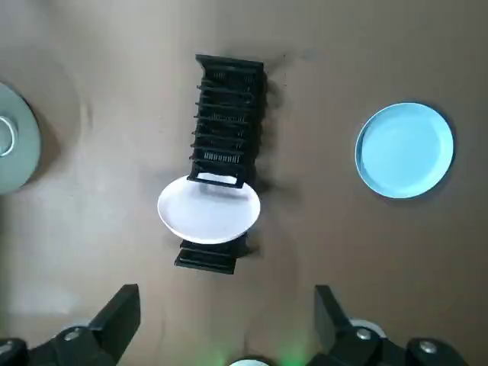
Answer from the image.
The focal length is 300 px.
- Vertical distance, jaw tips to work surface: 47.0 centimetres
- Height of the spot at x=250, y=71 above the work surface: 5.2 centimetres
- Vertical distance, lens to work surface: 61.3 centimetres
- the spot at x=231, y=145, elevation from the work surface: 4.4 centimetres
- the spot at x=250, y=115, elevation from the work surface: 3.3 centimetres
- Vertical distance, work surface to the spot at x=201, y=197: 5.3 centimetres
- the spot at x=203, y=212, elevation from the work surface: 9.0 centimetres
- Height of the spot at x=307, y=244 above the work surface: 0.0 centimetres
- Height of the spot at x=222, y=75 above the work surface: 2.6 centimetres
